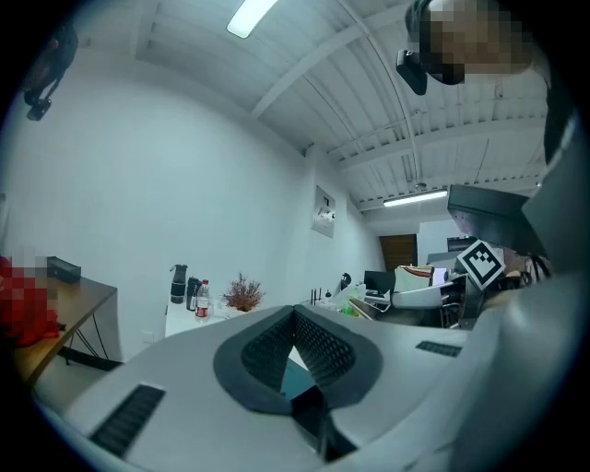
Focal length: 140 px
Q1. what depth is pixel (183, 223) at
Answer in a sentence.
A1. Measured from the camera, pixel (183, 223) is 0.96 m away.

Q2. between pixel (376, 220) and pixel (318, 222) which is further from camera
Answer in a sentence.
A2. Between pixel (376, 220) and pixel (318, 222), the greater distance from the camera belongs to pixel (376, 220).

Q3. how far away is pixel (324, 287) from pixel (341, 271)
Answer in a sentence.
A3. A string stretched from pixel (341, 271) to pixel (324, 287) would measure 0.55 m.

Q4. What's the camera's distance to pixel (271, 296)? Answer in a sentence.
A4. The distance from the camera to pixel (271, 296) comes out to 1.48 m.

Q5. Between pixel (324, 287) and pixel (387, 215), which is further from where the shot was taken? Answer in a sentence.
A5. Of pixel (387, 215) and pixel (324, 287), the more remote from the camera is pixel (387, 215).

